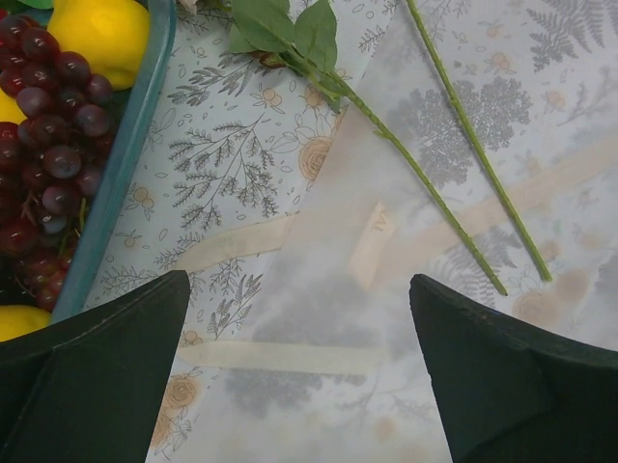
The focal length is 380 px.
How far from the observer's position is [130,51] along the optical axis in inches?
10.22

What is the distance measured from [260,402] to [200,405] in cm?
5.4

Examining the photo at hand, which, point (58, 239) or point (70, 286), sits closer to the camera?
point (70, 286)

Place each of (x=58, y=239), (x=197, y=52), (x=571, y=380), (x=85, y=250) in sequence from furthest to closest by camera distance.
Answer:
1. (x=197, y=52)
2. (x=58, y=239)
3. (x=85, y=250)
4. (x=571, y=380)

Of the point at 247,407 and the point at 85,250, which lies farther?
the point at 247,407

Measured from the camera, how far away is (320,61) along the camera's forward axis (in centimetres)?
29.6

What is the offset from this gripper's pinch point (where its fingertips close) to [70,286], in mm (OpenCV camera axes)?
(-148, 16, 93)

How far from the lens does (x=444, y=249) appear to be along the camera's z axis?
1.099 ft

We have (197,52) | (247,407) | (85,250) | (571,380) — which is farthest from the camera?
(247,407)

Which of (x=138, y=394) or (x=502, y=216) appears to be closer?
(x=138, y=394)

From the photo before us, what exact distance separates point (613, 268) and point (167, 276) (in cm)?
39.3

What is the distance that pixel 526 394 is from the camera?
0.239 ft

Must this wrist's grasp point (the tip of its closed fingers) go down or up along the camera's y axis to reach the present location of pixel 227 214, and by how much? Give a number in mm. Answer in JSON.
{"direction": "up", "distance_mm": 36}

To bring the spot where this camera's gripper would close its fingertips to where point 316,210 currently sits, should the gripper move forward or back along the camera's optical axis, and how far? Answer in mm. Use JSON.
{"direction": "forward", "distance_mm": 176}

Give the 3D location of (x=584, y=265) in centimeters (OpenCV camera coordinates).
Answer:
(25.8, 2.8, 34.1)

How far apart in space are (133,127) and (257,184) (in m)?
0.12

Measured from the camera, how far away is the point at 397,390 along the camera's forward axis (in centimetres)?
34.2

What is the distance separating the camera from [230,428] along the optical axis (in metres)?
0.34

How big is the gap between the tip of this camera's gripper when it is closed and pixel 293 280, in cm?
18.4

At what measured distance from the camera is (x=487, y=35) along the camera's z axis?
1.067 feet

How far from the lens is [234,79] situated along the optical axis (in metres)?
0.32

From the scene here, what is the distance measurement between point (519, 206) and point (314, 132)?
0.20 metres

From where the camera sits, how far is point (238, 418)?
0.34 meters

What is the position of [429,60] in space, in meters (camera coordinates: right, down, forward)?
(0.110, -0.151, 0.325)

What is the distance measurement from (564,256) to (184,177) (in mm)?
346

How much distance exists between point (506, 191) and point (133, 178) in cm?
32.6

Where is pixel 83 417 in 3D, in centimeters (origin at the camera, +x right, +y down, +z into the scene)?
(-4.6, 3.9, 7.9)
